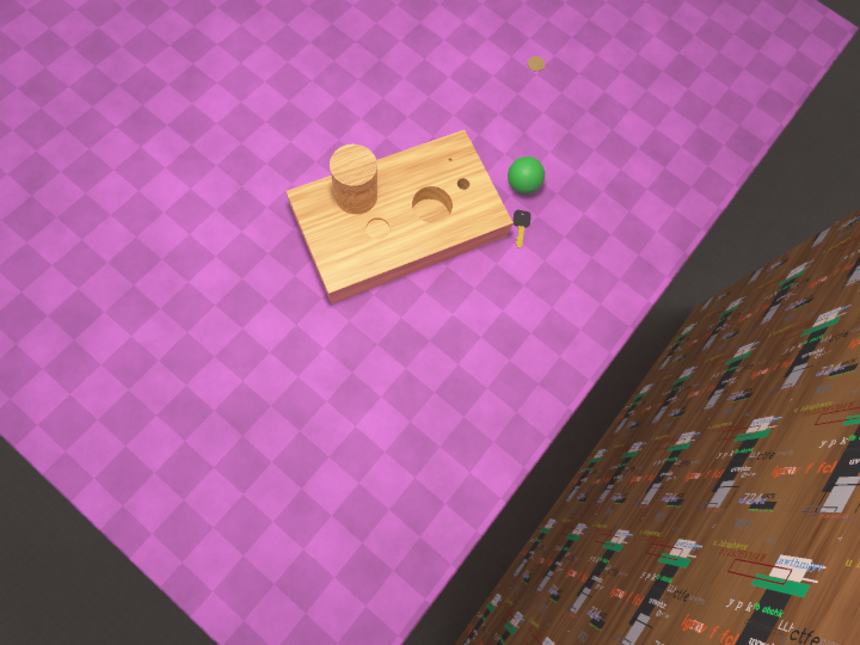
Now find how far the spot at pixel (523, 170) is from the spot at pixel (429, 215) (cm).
around 12 cm
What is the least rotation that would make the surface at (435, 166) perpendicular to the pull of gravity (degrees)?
around 0°
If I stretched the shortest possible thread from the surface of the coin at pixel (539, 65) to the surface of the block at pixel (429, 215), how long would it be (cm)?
around 15 cm
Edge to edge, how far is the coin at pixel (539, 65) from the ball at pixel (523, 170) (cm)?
around 14 cm
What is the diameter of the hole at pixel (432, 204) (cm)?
around 4 cm
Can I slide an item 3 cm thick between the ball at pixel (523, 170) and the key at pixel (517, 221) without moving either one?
nope
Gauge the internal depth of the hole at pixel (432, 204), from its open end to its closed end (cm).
around 3 cm
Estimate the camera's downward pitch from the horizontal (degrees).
around 73°
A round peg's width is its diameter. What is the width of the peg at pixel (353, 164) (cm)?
around 5 cm
